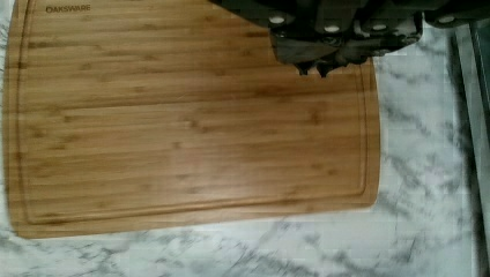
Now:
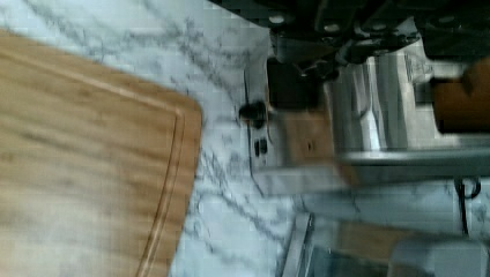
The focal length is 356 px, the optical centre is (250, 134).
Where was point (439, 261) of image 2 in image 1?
out of view
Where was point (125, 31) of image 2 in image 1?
out of view
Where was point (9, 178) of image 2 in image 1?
[252, 66]
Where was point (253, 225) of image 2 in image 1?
[418, 50]
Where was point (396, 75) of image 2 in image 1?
out of view
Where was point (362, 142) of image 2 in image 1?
out of view
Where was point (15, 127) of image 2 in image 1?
[240, 33]
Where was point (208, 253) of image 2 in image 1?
[394, 79]
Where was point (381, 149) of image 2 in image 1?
out of view
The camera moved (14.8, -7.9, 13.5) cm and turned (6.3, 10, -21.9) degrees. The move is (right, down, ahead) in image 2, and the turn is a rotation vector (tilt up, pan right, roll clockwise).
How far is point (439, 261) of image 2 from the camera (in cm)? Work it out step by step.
Match in image 1: out of view, so can't triangulate
Estimated depth ≈ 17.3 cm
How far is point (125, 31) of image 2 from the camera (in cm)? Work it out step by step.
Match in image 1: out of view, so can't triangulate
Estimated depth ≈ 36.1 cm
